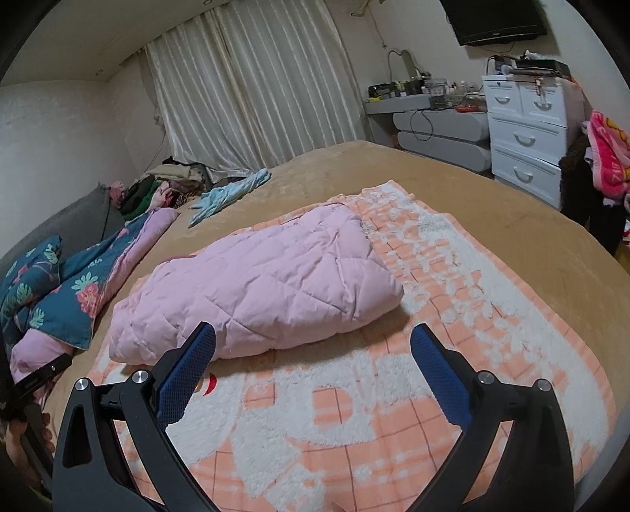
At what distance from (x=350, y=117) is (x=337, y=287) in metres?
2.72

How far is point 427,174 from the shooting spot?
0.66 metres

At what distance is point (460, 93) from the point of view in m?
1.22

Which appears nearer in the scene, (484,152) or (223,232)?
(223,232)

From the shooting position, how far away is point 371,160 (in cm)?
96.1

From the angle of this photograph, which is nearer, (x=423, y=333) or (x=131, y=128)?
(x=423, y=333)

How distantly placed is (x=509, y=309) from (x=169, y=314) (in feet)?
1.58

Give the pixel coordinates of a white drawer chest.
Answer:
(523,130)

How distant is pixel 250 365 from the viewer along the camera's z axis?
0.32 meters

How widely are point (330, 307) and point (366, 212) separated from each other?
35.3cm

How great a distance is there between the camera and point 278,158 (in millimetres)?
2575

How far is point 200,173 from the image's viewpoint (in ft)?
7.52

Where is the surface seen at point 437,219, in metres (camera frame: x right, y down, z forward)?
(0.250, -0.080, 0.437)

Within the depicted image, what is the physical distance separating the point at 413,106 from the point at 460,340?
2.08m

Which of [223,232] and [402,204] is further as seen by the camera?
[223,232]

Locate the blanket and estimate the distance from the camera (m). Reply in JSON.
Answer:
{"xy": [473, 315], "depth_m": 0.251}

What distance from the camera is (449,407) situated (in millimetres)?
65

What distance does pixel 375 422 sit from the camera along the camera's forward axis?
20.0cm

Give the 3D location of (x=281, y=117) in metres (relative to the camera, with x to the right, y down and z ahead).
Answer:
(-0.348, -1.547, 2.323)
